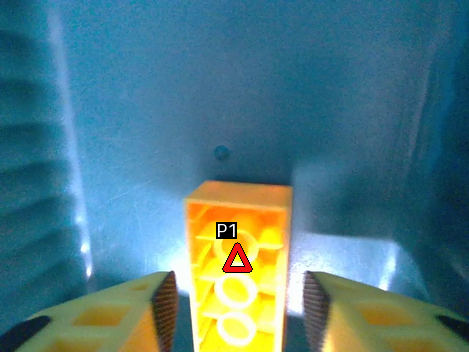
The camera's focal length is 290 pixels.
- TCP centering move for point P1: 0 cm to the left and 1 cm up.
